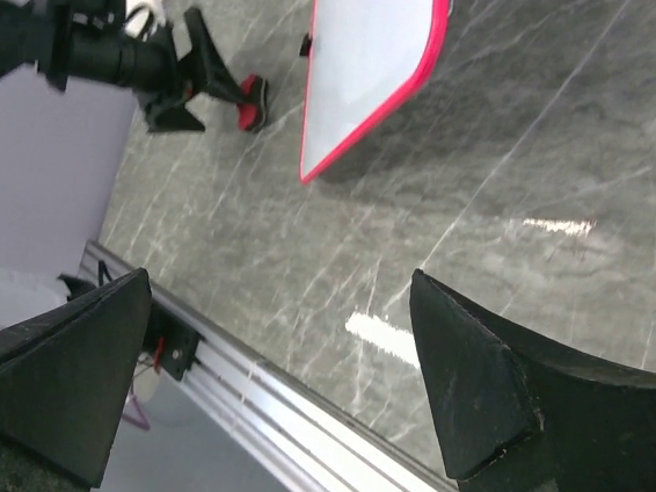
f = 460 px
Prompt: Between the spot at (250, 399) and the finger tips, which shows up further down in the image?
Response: the spot at (250, 399)

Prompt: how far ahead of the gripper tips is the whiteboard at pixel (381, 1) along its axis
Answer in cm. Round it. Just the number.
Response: 20

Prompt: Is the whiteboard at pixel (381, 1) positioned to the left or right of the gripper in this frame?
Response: right

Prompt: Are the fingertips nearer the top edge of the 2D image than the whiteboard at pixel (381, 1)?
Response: no

